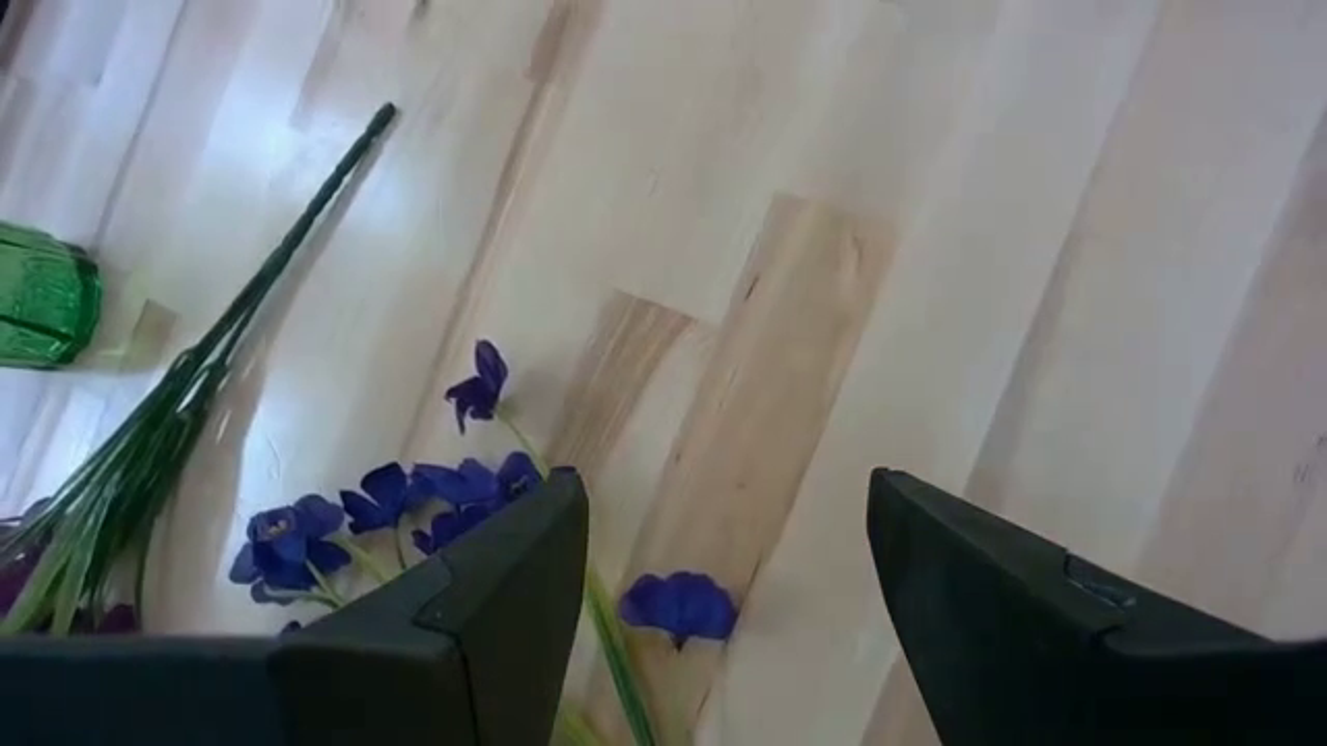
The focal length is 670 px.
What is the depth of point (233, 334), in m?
0.28
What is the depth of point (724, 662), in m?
0.21
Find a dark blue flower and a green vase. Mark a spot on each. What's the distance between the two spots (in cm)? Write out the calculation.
Dark blue flower: pixel (679, 604), depth ~ 20.8 cm
Green vase: pixel (48, 270), depth ~ 30.2 cm
Offset in the image plane ~ 30.9 cm
Depth offset = 30.2 - 20.8 = 9.4 cm
Total distance = sqrt(offset in the image plane**2 + depth offset**2) = sqrt(30.9**2 + 9.4**2) = 32.3 cm
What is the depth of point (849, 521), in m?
0.20
